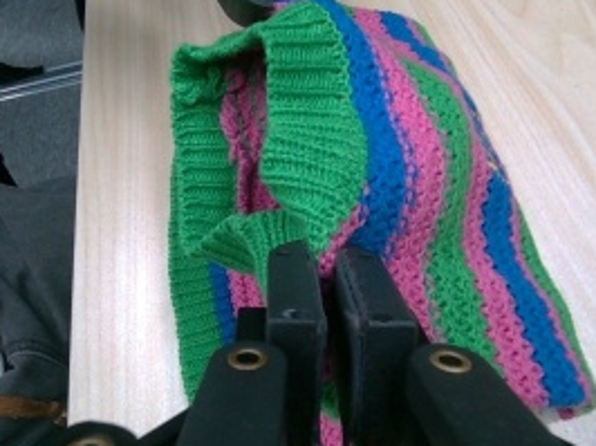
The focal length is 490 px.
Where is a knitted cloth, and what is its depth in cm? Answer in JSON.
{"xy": [334, 153], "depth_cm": 10.0}
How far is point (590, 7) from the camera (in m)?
0.24
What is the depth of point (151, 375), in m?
0.19
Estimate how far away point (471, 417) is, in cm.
5.8
